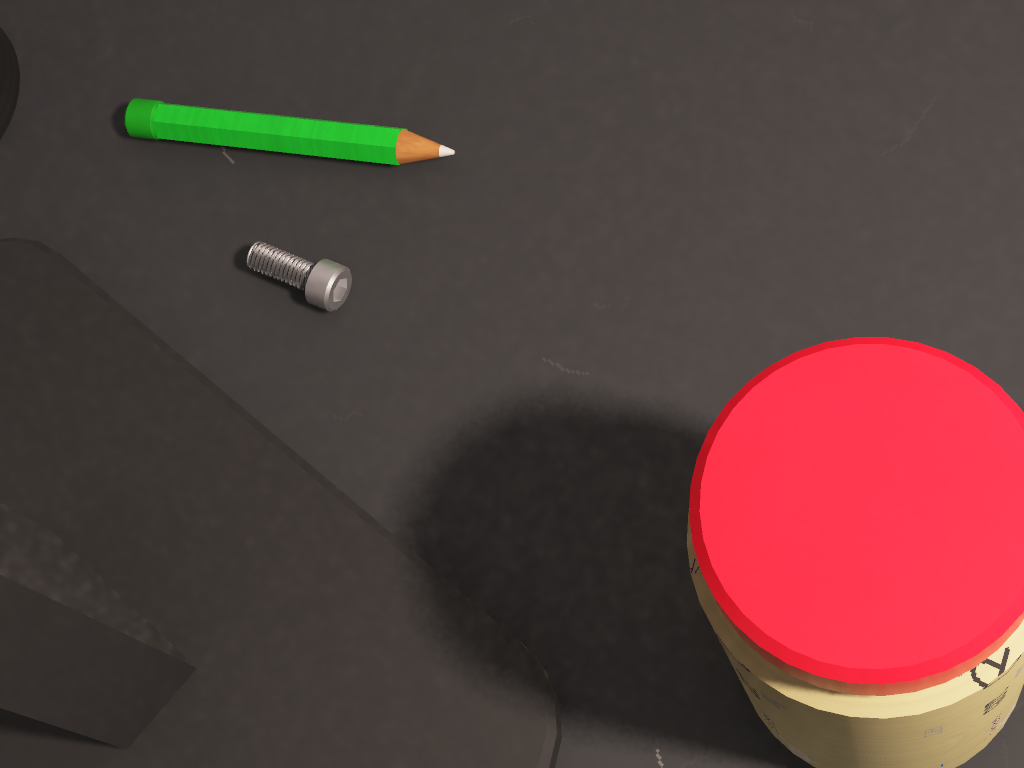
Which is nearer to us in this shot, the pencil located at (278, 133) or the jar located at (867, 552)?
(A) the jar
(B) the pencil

A

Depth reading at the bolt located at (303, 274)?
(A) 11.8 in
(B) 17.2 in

B

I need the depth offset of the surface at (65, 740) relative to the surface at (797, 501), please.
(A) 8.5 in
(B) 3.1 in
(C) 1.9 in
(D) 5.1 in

D

